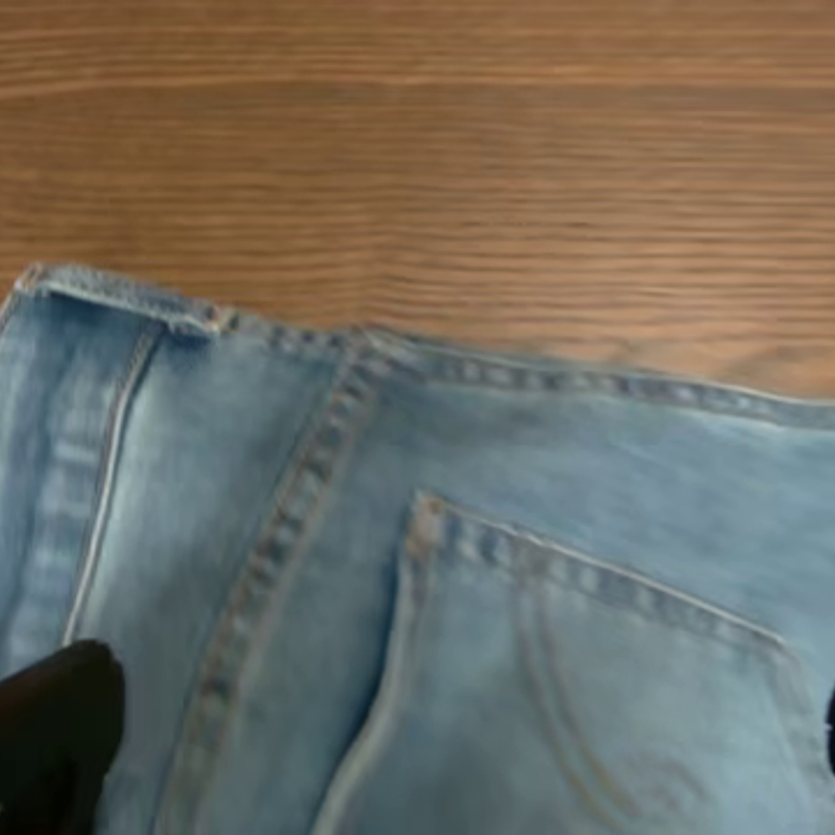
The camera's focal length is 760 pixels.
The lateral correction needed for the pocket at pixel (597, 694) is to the right.
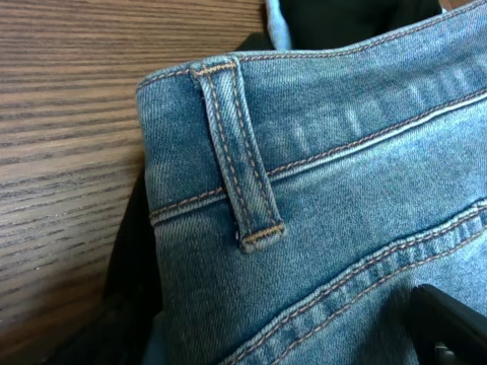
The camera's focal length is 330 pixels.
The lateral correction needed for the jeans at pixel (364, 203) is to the right.
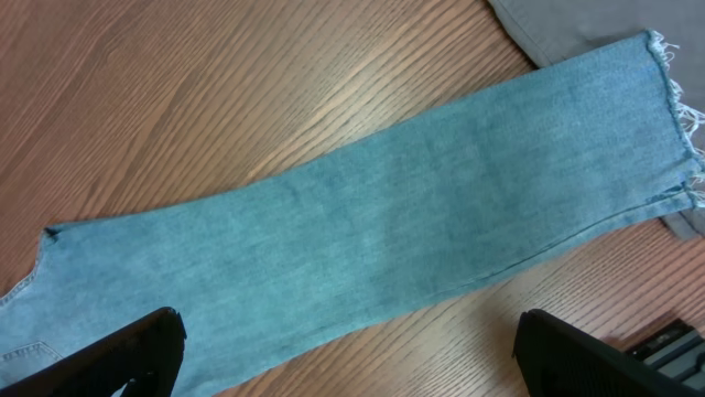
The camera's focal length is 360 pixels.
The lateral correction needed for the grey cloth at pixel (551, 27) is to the right.
